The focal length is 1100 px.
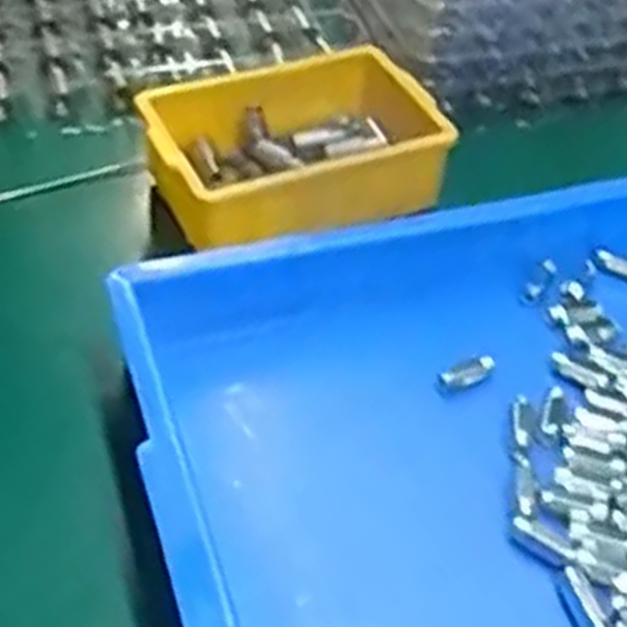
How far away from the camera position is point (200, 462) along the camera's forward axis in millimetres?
455

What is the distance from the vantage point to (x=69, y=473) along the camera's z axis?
0.481 metres

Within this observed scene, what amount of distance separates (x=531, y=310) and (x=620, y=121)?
0.210m

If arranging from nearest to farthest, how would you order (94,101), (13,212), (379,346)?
1. (379,346)
2. (13,212)
3. (94,101)

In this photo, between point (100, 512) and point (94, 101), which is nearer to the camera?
point (100, 512)

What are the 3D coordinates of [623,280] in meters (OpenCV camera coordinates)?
(0.161, -0.017, 0.566)

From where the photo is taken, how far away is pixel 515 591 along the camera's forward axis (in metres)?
0.441

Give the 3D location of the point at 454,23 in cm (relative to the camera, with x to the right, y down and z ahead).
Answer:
(8.1, -16.6, 61.9)

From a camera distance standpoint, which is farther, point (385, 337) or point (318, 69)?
point (318, 69)

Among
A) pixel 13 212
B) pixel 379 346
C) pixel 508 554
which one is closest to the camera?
pixel 508 554

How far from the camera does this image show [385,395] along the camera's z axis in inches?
19.73

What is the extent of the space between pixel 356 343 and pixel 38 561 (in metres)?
0.166

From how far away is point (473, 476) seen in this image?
47.3cm

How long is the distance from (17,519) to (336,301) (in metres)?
0.168

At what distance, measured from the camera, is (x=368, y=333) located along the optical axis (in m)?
0.515

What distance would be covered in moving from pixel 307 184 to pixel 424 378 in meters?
0.114

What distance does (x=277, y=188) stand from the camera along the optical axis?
53.7 cm

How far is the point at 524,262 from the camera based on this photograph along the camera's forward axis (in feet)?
1.854

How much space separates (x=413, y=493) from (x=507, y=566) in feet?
0.163

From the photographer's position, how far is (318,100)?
632 mm

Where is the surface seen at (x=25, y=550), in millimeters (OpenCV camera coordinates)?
(-112, 92, 447)

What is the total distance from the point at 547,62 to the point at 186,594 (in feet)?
1.360
